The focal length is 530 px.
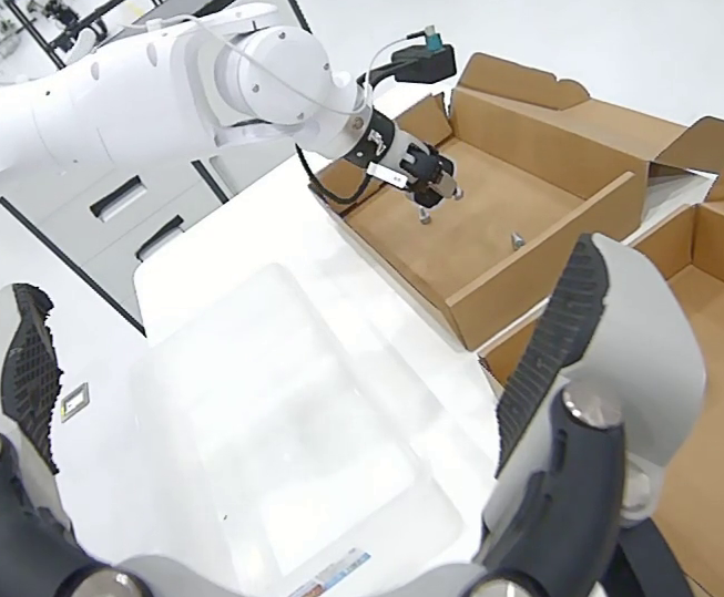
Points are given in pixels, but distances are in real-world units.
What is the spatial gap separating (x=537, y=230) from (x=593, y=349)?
51.0cm

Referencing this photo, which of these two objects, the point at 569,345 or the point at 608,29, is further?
the point at 608,29

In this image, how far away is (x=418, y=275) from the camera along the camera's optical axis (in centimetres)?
59.3

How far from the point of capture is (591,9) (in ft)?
7.050

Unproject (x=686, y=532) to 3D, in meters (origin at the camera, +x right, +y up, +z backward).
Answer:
(0.205, -0.149, -0.359)

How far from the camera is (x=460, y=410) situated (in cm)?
47.8

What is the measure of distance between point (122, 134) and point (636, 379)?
42.4 centimetres

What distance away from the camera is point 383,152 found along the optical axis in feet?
1.634

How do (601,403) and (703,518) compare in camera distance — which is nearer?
(601,403)

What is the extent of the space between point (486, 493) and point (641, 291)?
368mm

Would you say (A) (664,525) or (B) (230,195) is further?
(B) (230,195)

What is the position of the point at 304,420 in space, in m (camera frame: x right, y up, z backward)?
(-0.064, -0.120, -0.537)

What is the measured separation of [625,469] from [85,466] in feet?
6.135

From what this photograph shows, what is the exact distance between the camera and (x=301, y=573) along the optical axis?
1.454 ft

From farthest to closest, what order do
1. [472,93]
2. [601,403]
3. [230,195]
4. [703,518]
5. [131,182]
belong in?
[230,195]
[131,182]
[472,93]
[703,518]
[601,403]

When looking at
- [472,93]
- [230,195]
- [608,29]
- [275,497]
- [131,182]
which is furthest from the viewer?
[608,29]

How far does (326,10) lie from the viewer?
11.037 ft

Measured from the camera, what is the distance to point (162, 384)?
656 mm

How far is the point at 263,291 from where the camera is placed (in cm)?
68.7

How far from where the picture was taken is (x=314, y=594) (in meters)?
0.425

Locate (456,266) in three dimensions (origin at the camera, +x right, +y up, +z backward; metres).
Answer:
(0.094, 0.036, -0.582)

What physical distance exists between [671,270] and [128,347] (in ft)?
6.125

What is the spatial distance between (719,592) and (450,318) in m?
0.258
